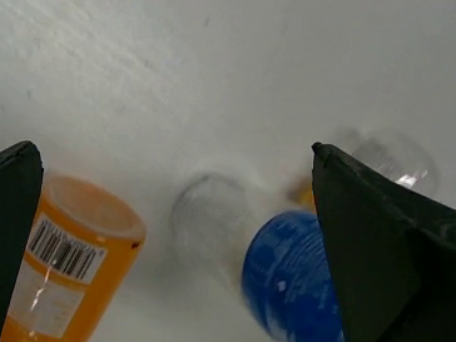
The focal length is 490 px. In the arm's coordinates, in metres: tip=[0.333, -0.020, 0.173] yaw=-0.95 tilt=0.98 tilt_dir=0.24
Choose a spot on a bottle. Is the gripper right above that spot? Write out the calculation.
Bottle: pixel (85, 238)
Where the gripper would land: (56, 126)
Error right in the picture ≈ -0.003 m
Error up in the picture ≈ -0.047 m
Picture right, in the arm's axes = (cos(yaw), sin(yaw)) = (cos(-0.95), sin(-0.95)) = (0.582, -0.813)
Picture up, in the arm's axes = (-sin(yaw), cos(yaw)) = (0.813, 0.582)
Move = error right × picture right + error up × picture up = -0.003 × (0.582, -0.813) + (-0.047) × (0.813, 0.582) = (-0.040, -0.025) m
New position = tip + move = (0.333, -0.020) + (-0.040, -0.025) = (0.293, -0.045) m
Distance to move = √((-0.040)² + (-0.025)²) = 0.047 m
Lined up (within 0.02 m)? 0.047 ≥ 0.02, so no
